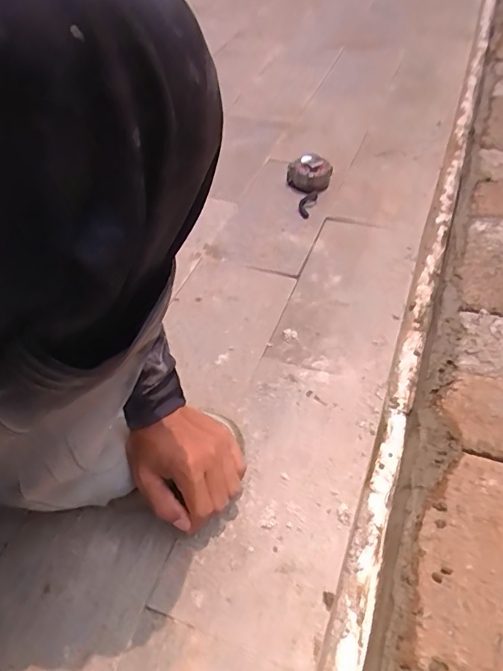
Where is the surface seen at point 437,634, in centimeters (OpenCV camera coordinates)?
(14.9, 24.0, 41.8)

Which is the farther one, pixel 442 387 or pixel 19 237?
pixel 442 387

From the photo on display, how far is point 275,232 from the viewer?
0.812m

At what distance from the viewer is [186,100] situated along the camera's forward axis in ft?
0.682

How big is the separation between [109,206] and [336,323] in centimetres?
47.4

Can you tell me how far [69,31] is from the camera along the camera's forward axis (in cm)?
17.3

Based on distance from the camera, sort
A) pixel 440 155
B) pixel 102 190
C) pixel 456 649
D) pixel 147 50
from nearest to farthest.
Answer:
pixel 147 50 < pixel 102 190 < pixel 456 649 < pixel 440 155

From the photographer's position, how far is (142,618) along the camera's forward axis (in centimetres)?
44.3

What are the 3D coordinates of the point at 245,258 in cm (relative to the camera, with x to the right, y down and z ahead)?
(-0.9, -11.7, 79.3)

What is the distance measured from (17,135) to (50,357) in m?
0.110

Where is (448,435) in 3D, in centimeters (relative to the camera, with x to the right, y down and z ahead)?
(20.3, 10.3, 53.6)

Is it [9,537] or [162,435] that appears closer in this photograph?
[162,435]

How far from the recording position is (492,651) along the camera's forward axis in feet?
1.328

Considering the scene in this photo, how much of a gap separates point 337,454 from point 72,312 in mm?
366

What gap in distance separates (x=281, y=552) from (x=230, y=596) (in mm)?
58

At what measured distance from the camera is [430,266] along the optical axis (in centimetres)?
76.3

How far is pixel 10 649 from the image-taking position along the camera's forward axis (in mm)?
431

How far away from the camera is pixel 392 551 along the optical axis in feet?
1.570

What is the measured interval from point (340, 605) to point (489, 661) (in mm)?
123

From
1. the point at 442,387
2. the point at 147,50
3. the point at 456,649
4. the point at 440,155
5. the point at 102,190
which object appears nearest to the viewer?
the point at 147,50

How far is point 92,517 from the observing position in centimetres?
50.2

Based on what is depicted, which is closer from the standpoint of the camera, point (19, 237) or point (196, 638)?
point (19, 237)

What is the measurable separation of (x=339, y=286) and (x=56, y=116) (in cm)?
55.2
